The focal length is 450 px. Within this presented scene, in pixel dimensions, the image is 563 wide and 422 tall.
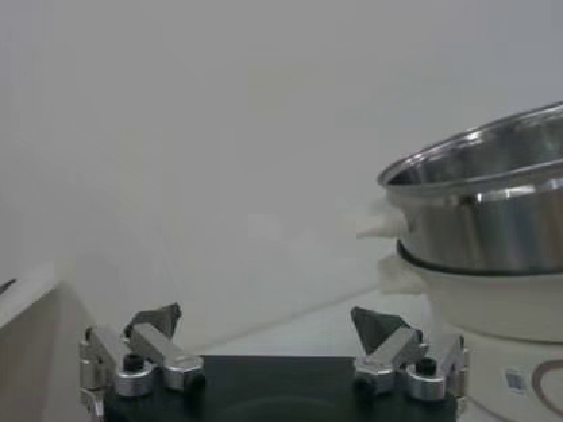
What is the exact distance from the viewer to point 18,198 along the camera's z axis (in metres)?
0.70

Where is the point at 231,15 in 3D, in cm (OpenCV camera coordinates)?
(-7.7, -29.7, 66.5)

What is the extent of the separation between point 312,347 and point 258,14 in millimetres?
497

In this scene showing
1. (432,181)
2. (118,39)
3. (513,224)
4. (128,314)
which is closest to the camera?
(513,224)

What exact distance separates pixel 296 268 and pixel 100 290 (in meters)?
0.33

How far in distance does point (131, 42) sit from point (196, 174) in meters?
0.23

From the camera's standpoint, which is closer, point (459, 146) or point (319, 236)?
point (459, 146)

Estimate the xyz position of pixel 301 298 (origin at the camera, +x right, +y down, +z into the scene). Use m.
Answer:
(0.032, 0.146, 0.749)

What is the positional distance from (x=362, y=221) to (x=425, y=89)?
14.83 inches

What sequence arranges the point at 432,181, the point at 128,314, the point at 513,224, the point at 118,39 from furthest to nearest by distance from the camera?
1. the point at 128,314
2. the point at 118,39
3. the point at 432,181
4. the point at 513,224

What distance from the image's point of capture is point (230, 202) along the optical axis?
0.72 m

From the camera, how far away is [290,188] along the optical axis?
716 mm

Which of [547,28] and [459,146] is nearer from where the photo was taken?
[459,146]

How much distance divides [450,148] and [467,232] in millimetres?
211

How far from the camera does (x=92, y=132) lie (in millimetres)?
687

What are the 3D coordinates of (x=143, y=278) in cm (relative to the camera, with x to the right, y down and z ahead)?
(-23.2, 11.3, 73.3)

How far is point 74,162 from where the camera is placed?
69.5 centimetres

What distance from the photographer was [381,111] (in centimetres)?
70.3

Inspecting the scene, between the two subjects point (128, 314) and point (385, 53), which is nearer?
point (385, 53)

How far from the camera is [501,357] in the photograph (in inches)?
14.43

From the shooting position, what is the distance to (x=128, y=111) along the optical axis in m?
0.68

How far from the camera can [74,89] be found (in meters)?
0.67

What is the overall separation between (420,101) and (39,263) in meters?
0.68
